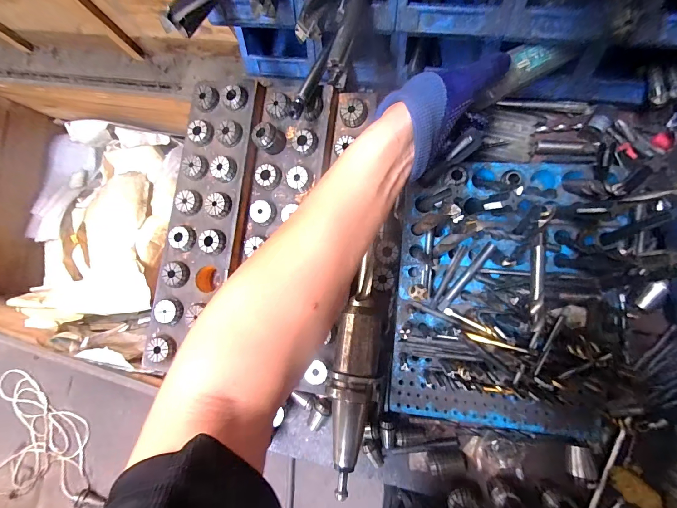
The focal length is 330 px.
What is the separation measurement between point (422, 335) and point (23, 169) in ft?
3.823

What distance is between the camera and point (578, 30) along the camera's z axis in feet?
0.983

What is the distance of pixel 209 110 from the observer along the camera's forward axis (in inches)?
16.56

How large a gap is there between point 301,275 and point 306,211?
0.164 feet

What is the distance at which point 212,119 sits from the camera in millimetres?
419

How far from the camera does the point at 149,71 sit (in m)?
0.617

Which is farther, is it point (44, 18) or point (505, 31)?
point (44, 18)

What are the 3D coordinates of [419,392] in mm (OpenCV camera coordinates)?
(97, 168, 400)

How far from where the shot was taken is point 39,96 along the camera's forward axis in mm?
780

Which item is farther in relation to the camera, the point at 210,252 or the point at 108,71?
the point at 108,71

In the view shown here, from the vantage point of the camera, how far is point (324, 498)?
1.197 metres

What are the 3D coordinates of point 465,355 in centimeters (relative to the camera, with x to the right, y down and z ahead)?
(14.4, 11.5, 37.4)

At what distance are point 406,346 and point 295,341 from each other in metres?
0.206

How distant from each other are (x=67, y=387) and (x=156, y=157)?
1.183 m

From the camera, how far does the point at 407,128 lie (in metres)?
0.262

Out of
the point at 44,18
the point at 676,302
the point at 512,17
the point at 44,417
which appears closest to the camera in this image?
the point at 512,17

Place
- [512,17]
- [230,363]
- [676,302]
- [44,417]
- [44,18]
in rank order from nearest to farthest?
[230,363]
[512,17]
[676,302]
[44,18]
[44,417]

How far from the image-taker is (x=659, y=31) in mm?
289

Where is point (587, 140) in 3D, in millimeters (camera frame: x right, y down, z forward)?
(302, -137, 401)

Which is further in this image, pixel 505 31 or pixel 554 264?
pixel 554 264

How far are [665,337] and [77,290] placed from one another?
45.83 inches

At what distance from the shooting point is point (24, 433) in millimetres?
1416

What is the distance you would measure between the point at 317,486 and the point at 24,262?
46.94 inches
